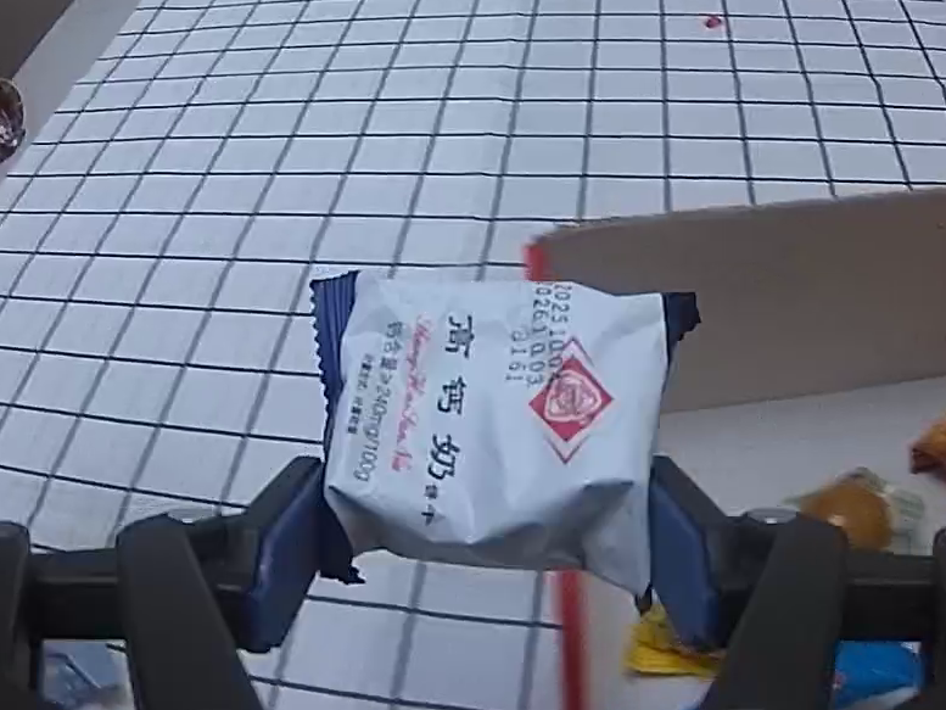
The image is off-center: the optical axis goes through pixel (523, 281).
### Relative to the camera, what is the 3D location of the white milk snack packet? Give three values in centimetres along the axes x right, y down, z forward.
0.1, 2.3, 13.8

